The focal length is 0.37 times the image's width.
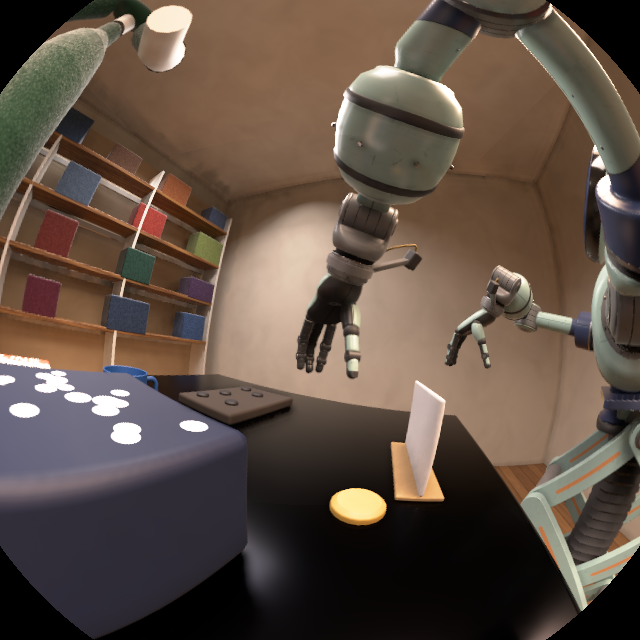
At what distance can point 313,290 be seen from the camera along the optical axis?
2391mm

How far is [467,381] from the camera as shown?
1.721 metres

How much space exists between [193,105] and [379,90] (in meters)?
2.540

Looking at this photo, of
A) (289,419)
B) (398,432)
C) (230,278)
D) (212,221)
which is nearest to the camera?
(398,432)

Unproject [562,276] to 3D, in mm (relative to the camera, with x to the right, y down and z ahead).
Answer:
(2335, -419, 1382)

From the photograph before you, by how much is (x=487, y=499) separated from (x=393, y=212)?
1.358 feet

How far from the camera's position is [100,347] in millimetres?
1535

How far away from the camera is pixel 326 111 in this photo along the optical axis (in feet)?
5.014

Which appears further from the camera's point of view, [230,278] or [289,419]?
[230,278]

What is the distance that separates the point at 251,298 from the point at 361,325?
1.327m

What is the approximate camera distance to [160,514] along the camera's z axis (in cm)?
7.2

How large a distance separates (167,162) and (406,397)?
3.745 m

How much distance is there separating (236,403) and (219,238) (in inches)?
106.10

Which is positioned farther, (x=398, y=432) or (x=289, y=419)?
(x=289, y=419)

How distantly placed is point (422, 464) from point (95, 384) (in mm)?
394

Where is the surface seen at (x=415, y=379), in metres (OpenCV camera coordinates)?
(0.832, 0.518, 1.899)

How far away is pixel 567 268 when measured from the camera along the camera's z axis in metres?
1.284

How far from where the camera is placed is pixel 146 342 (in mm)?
2050

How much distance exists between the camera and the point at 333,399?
214.1cm

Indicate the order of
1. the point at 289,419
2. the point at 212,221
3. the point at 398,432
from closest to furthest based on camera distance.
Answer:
the point at 398,432 → the point at 289,419 → the point at 212,221

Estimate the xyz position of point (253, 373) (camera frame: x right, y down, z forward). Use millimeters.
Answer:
(-739, 595, 2511)

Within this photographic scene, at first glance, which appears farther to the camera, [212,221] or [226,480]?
[212,221]

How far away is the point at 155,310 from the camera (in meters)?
2.148
